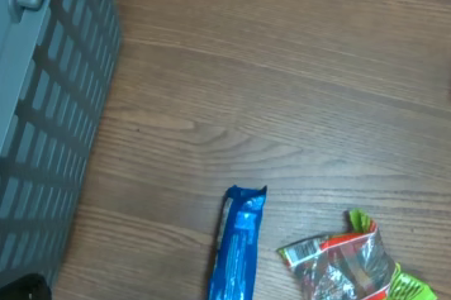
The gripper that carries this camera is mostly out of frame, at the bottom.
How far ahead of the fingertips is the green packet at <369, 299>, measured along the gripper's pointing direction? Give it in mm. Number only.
253
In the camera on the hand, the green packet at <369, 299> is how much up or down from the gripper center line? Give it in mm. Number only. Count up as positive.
-259
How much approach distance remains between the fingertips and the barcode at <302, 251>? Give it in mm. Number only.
292
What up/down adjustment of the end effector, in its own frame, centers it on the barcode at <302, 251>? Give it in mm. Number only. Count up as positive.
-227
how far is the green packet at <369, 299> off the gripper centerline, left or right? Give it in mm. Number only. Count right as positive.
+114
